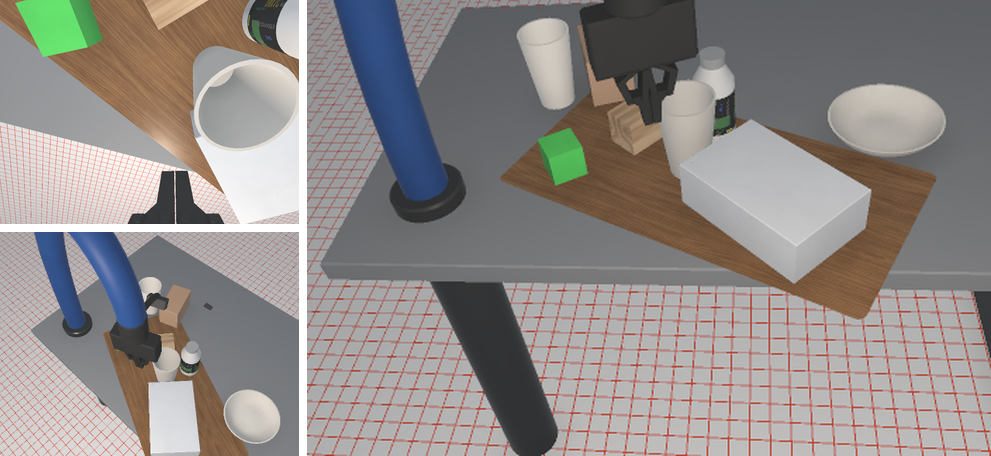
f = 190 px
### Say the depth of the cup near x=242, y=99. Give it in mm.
around 174 mm

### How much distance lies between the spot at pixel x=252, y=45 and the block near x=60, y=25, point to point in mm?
around 188 mm

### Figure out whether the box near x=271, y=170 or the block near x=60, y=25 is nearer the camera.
the block

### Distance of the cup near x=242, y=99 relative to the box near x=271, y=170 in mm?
around 98 mm

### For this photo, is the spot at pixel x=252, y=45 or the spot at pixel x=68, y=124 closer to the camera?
the spot at pixel x=252, y=45

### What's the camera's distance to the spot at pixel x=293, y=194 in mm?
around 218 mm

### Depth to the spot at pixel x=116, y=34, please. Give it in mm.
around 204 mm

